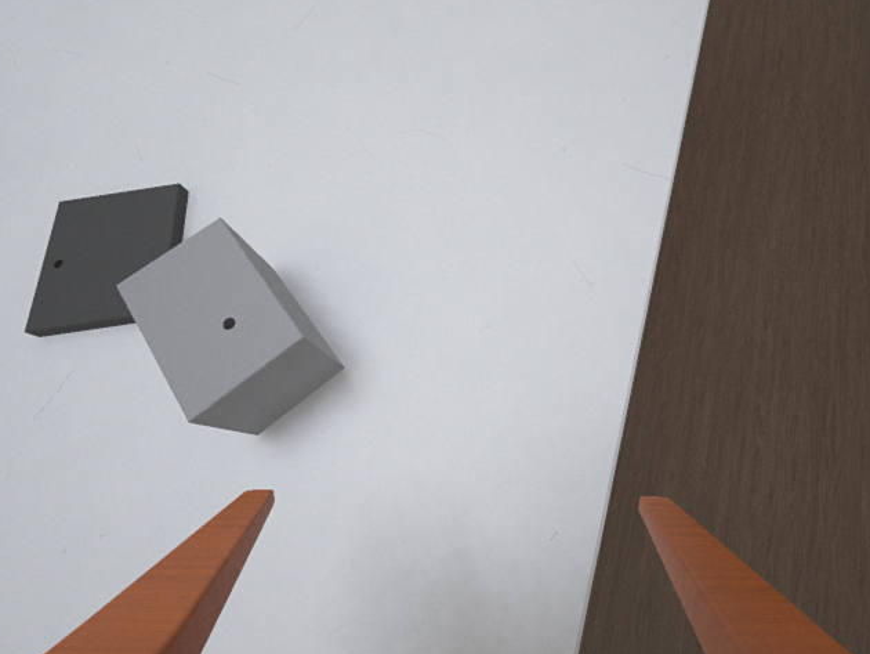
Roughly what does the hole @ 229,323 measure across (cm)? 0.5 centimeters
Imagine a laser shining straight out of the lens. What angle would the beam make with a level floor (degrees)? 71°
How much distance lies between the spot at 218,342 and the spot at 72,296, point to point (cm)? 12.8 centimeters
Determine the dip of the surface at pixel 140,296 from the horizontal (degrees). 0°
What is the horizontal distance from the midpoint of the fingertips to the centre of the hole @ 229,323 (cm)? 10.9 centimeters
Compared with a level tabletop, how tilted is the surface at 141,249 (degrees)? 0°
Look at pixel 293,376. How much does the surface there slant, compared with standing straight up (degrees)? 0°
